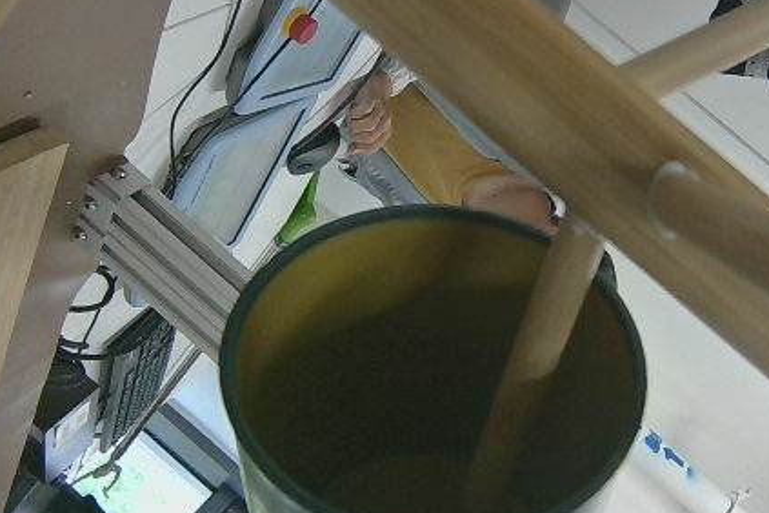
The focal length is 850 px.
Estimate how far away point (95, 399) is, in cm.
106.7
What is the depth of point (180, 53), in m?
0.762
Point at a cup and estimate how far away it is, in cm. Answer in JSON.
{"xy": [366, 344], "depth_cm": 20.4}
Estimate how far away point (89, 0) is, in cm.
40.9
